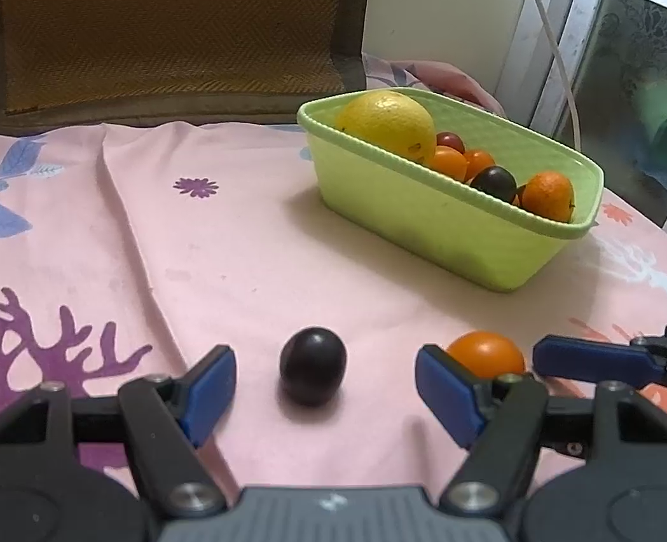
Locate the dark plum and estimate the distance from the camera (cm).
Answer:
(313,366), 15.0 cm

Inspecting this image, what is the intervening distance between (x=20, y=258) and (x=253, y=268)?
0.110 metres

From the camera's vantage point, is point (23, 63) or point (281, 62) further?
point (281, 62)

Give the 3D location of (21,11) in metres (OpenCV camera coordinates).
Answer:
(-0.257, -0.209, 0.283)

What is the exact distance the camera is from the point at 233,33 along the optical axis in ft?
1.258

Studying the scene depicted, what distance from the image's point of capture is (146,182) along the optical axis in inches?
9.93

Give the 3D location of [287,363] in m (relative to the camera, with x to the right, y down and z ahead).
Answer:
(-0.015, 0.030, 0.153)

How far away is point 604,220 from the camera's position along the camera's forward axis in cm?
34.9

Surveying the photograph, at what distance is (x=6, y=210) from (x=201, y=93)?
0.213 metres

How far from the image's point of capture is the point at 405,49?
1.660ft

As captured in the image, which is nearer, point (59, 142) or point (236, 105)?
point (59, 142)

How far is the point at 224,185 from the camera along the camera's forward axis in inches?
10.59

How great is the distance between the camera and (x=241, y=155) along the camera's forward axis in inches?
12.02

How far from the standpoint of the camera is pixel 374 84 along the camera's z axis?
46.8cm

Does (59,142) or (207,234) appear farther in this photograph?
(59,142)

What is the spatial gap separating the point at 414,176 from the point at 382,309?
0.062 meters

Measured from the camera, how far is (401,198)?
228mm

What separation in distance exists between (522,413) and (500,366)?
0.265ft
